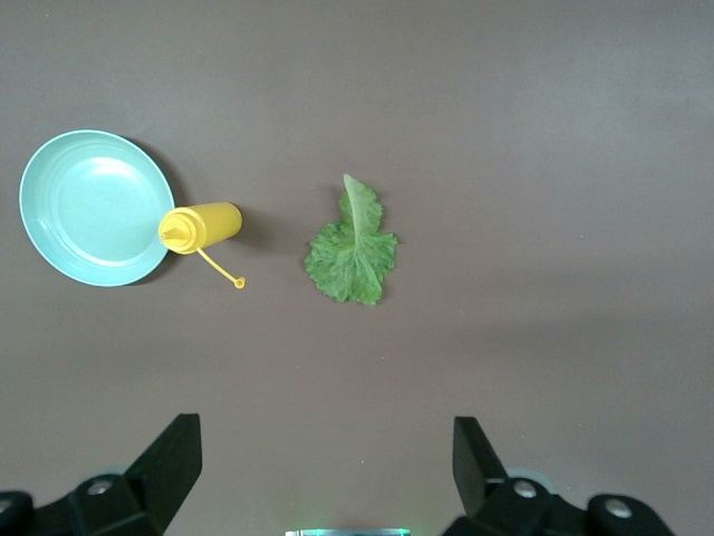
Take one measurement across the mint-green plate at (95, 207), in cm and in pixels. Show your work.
Actual size: about 20.0 cm
Edge pixels: (82, 282), (107, 132)
Size in the image = sqrt((107 - 82)^2 + (282 - 132)^2) = 152 px
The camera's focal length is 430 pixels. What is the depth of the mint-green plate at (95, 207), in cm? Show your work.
Depth = focal length * actual size / size in the image = 430 * 20.0 / 152 = 56.6 cm
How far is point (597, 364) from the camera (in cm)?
60.9
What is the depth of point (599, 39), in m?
0.522
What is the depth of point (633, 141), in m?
0.546
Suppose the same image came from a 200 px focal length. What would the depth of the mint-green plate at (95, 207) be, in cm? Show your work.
Depth = focal length * actual size / size in the image = 200 * 20.0 / 152 = 26.3 cm
